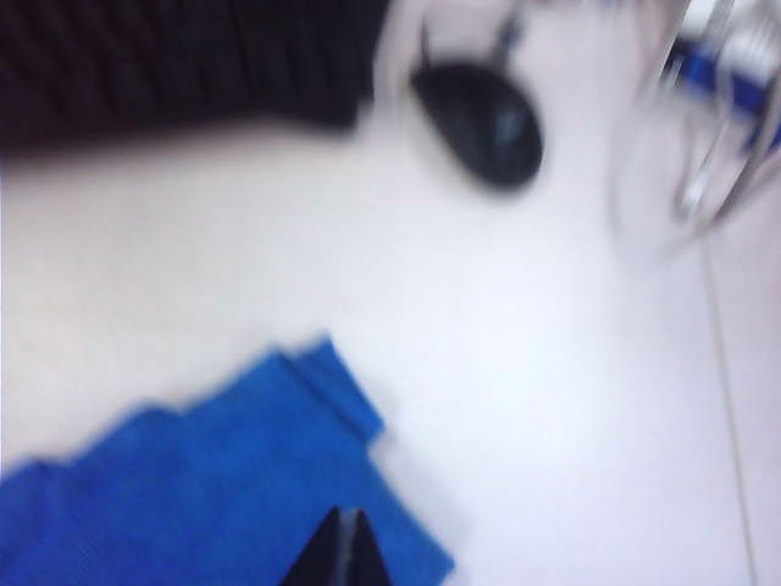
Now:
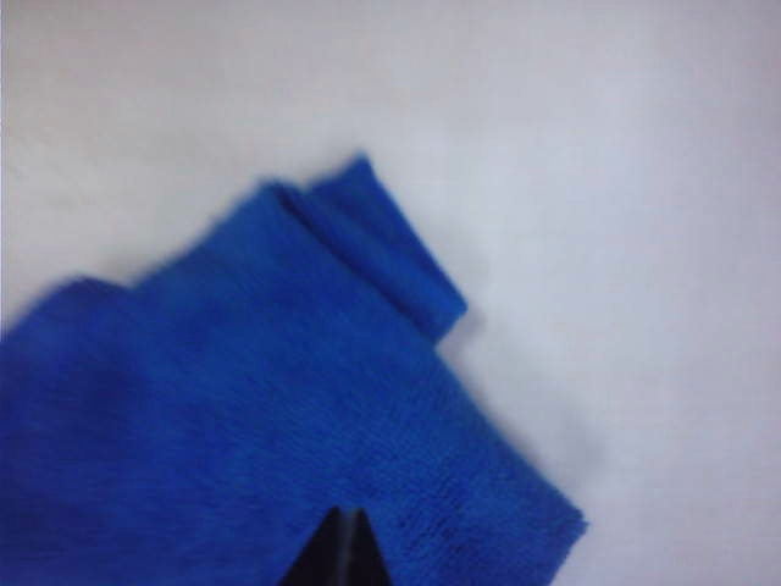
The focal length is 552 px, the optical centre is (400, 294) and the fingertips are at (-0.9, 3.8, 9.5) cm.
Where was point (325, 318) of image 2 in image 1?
[301, 425]
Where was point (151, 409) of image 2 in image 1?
[192, 480]
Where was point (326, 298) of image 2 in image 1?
[302, 413]
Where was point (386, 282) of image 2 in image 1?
[337, 407]
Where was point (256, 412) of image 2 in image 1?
[257, 483]
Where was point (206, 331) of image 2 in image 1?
[229, 431]
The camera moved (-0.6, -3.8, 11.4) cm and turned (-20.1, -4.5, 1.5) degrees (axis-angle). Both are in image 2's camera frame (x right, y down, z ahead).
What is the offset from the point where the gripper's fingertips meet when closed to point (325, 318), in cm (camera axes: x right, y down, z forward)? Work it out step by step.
Match in image 1: (301, 425)
Lens distortion: small
Without the rotation = (301, 425) rotated by (20.1, 4.5, -1.5) degrees = (348, 230)
Parallax in y = 230 - 318 = -88 px
Pixels from centre = 230 - 294 = -64 px
Depth = (focal length · move down - pixels from centre · move ahead) / parallax = (552 · (-3.8) - (-64) · 11.4) / (-88) = (-2097.6 - (-729.6)) / (-88) = -1368 / (-88) = 15.5 cm
Right of the camera = (x - centre x) · depth / focal length = (325 - 400) · 15.5 / 552 = -2.1 cm
Down from the camera = (y - centre y) · depth / focal length = (318 - 294) · 15.5 / 552 = 0.7 cm
Offset = (right, down, depth) - fingertips = (-2.1, 0.7, 15.5) - (-0.9, 3.8, 9.5) = (-1.2, -3.1, 6.0) cm
Between the fingers? no
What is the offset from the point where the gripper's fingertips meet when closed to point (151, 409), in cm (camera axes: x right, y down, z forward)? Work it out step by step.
Match in image 1: (192, 480)
Lens distortion: small
Without the rotation = (192, 480) rotated by (20.1, 4.5, -1.5) degrees = (252, 282)
Parallax in y = 282 - 409 = -127 px
Pixels from centre = 282 - 294 = -12 px
Depth = (focal length · move down - pixels from centre · move ahead) / parallax = (552 · (-3.8) - (-12) · 11.4) / (-127) = (-2097.6 - (-136.8)) / (-127) = -1960.8 / (-127) = 15.4 cm
Right of the camera = (x - centre x) · depth / focal length = (151 - 400) · 15.4 / 552 = -6.9 cm
Down from the camera = (y - centre y) · depth / focal length = (409 - 294) · 15.4 / 552 = 3.2 cm
Offset = (right, down, depth) - fingertips = (-6.9, 3.2, 15.4) - (-0.9, 3.8, 9.5) = (-6.0, -0.6, 5.9) cm
Between the fingers? no
